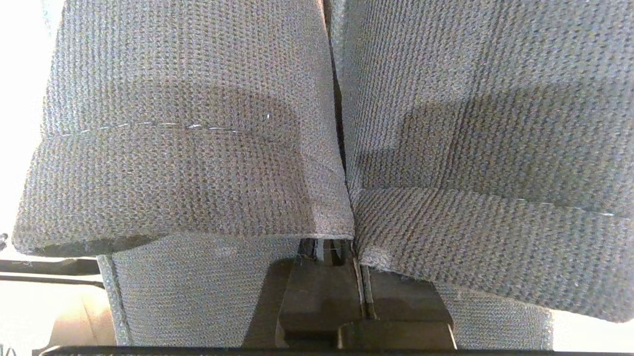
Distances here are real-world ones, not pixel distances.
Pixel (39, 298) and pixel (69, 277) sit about 40 millimeters from each other.
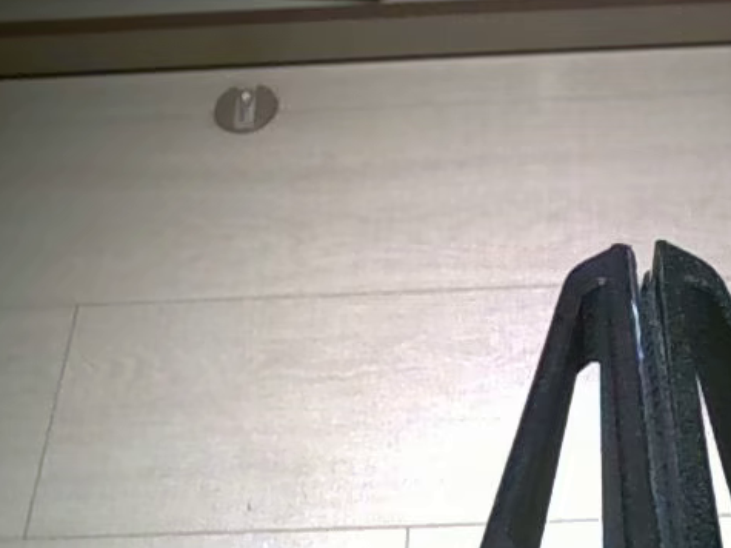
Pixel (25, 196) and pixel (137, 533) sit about 344 millimeters from each other.
